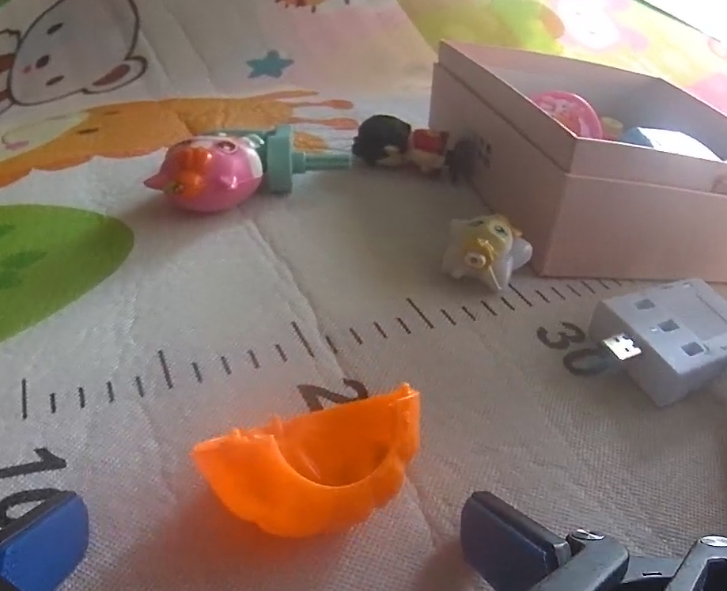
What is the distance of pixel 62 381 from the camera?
0.178 metres

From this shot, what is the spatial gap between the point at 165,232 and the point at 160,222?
0.010 meters

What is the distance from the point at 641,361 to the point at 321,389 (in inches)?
4.84

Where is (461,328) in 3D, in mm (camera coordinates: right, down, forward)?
(38, 12, 227)

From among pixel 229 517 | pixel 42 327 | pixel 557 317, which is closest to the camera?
pixel 229 517

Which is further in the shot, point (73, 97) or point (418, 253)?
point (73, 97)

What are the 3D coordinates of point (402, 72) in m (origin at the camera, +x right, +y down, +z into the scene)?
(0.042, -0.213, 0.540)

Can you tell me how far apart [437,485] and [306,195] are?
0.189 m

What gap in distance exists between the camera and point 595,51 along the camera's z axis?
54.8 centimetres

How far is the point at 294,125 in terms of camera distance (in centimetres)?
40.5

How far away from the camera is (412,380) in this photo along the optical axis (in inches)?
7.87

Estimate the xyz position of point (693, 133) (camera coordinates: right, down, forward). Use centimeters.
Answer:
(25.0, -12.5, 38.3)

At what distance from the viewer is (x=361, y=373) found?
0.200 m

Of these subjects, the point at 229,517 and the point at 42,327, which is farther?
the point at 42,327

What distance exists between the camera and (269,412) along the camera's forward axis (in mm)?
179

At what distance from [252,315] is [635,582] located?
0.168 metres

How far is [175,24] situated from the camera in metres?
0.570

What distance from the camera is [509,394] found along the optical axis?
200mm

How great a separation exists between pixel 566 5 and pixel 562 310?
47.7cm

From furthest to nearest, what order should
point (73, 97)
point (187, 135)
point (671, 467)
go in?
point (73, 97)
point (187, 135)
point (671, 467)

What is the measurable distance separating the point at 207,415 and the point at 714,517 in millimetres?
170

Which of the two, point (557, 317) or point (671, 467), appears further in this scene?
point (557, 317)

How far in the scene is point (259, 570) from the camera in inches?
5.27
